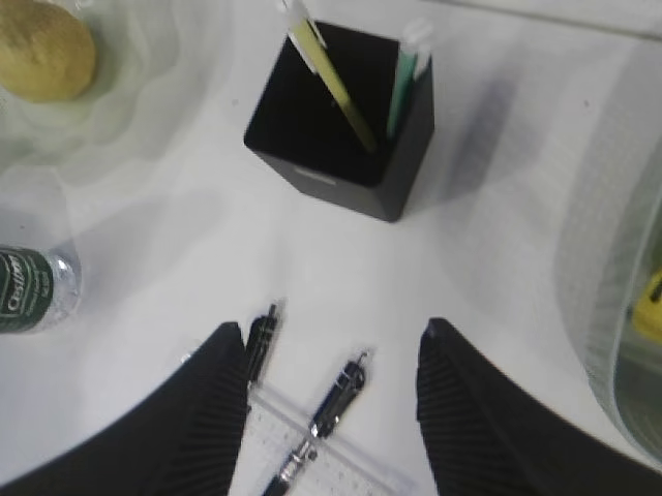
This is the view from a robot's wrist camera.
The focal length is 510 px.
Query: Based on the wrist camera, what up or down move of the end effector aligns it with the pear at <47, 45>?
Result: A correction of 4.1 centimetres up.
Query: Give the two-axis move, ignoring depth, that centers the gripper on the black pen holder at <300, 131>.
Result: Move the gripper 1.3 centimetres to the left and 0.0 centimetres up.
Query: how far left-right is the pear at <47, 45> relative to the hand
Result: 18.9 centimetres to the left, approximately.
